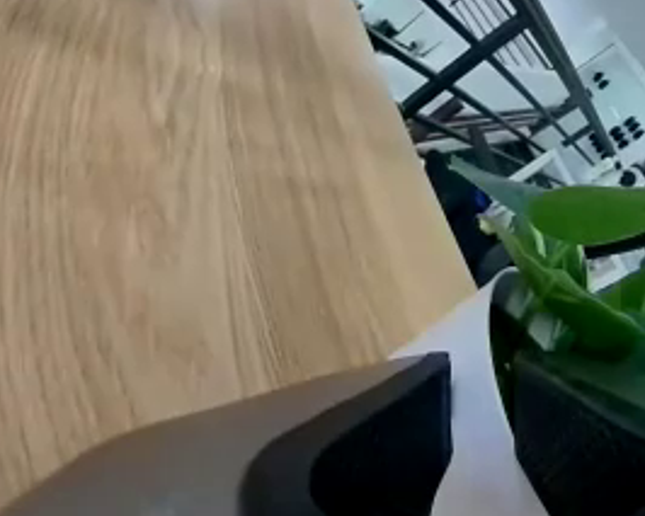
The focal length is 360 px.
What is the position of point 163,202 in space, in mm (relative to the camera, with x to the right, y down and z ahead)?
(-74, -23, 176)

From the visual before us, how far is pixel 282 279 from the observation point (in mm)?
200

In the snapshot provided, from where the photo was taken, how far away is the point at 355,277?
233 millimetres

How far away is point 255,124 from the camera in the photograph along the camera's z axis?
9.20 inches

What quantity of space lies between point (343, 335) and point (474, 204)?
98.1 centimetres

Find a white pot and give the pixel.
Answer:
[461, 371]

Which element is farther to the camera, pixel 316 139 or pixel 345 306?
pixel 316 139

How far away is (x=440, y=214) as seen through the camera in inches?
13.23

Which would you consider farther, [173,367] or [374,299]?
[374,299]

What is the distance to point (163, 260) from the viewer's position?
0.166 m

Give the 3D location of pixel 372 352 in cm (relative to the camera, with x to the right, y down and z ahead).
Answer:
(2.6, 5.4, 21.5)

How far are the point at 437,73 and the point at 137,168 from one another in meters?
1.118

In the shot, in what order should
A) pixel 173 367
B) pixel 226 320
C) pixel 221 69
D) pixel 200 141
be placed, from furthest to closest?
1. pixel 221 69
2. pixel 200 141
3. pixel 226 320
4. pixel 173 367

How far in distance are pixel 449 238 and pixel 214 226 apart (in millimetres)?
217

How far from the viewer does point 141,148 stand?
0.585ft

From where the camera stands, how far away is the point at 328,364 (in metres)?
0.194

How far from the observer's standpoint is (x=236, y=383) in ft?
0.533

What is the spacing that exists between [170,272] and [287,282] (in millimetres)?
59
